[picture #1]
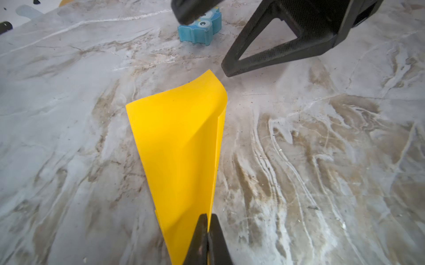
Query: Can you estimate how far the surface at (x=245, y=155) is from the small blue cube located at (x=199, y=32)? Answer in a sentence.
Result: The distance from the small blue cube located at (x=199, y=32) to the surface at (x=245, y=155) is 7.0 inches.
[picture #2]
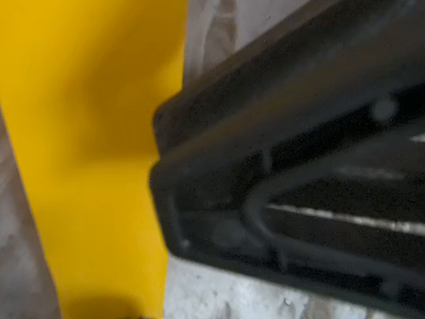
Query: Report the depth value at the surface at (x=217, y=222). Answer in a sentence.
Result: The surface at (x=217, y=222) appears at a camera distance of 2.6 inches.
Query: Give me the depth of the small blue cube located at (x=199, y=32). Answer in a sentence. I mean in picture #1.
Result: The picture puts the small blue cube located at (x=199, y=32) at a depth of 8.3 inches.
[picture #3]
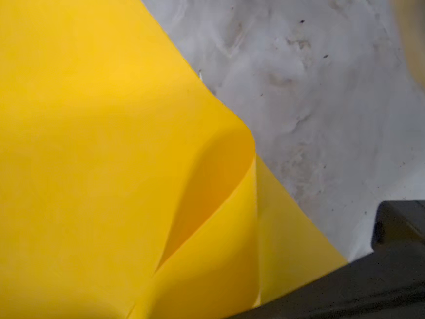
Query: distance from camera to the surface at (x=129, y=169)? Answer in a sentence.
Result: In this image, the depth of the surface at (x=129, y=169) is roughly 3.8 inches.
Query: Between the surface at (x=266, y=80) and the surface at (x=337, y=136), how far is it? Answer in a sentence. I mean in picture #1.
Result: A straight line from the surface at (x=337, y=136) to the surface at (x=266, y=80) would be 3.5 inches long.
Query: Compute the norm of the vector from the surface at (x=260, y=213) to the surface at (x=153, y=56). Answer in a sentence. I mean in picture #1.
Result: Taking depth into account, the surface at (x=260, y=213) and the surface at (x=153, y=56) are 9.0 inches apart.
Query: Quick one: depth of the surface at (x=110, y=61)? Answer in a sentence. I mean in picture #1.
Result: The distance between the lens and the surface at (x=110, y=61) is 8.6 inches.
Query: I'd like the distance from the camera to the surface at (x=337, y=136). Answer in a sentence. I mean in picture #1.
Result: Along the camera's viewing axis, the surface at (x=337, y=136) is 5.5 inches out.
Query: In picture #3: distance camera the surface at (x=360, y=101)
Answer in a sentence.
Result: The z-distance from the camera to the surface at (x=360, y=101) is 7.4 inches.
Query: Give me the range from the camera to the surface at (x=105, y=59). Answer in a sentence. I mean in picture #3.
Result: Judging by eye, the surface at (x=105, y=59) is 3.7 inches from the camera.
